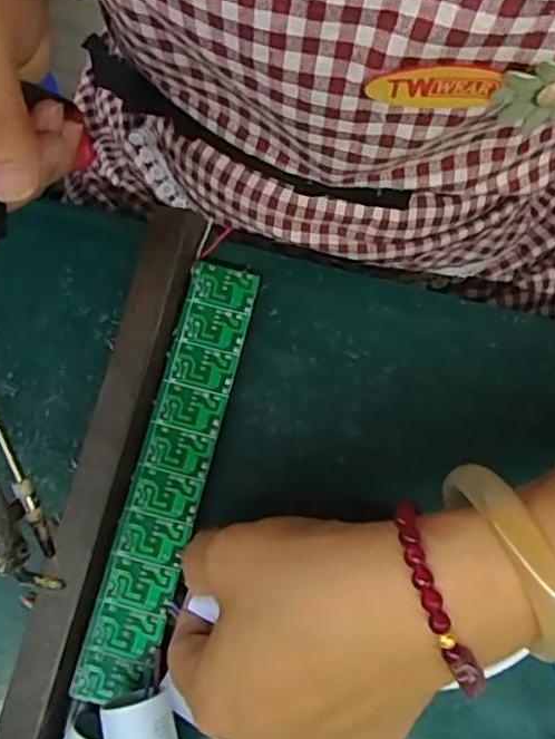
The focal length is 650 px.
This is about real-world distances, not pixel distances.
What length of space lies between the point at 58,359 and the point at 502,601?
215 mm

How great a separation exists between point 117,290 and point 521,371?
19.4 cm

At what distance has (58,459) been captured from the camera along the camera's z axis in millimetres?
292

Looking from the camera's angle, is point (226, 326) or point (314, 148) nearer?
point (314, 148)

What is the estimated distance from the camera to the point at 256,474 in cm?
29.4

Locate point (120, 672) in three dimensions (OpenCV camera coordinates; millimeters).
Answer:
(-63, 122, 264)

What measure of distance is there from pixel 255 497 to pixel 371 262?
5.72 inches

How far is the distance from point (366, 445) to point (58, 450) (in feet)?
0.457

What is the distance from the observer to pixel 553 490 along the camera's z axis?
0.189 meters

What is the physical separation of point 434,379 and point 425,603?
0.461 feet

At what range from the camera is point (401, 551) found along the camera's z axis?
0.186 m

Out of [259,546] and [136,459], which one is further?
[136,459]

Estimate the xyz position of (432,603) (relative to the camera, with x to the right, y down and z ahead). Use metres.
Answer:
(0.042, 0.064, 0.178)

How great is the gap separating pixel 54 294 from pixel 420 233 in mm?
192

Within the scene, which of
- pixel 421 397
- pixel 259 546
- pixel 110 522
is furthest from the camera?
pixel 421 397

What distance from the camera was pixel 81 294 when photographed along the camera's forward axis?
0.308 meters

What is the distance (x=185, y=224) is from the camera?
0.964 feet

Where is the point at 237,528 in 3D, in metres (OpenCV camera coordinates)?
(-0.013, 0.053, 0.219)

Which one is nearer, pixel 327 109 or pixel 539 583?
pixel 539 583

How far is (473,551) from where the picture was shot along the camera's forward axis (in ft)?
0.599

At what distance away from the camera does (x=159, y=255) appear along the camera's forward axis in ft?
0.963

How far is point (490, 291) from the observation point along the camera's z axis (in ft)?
1.335

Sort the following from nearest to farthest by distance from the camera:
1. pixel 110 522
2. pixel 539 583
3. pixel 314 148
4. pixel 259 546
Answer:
pixel 539 583 → pixel 259 546 → pixel 314 148 → pixel 110 522
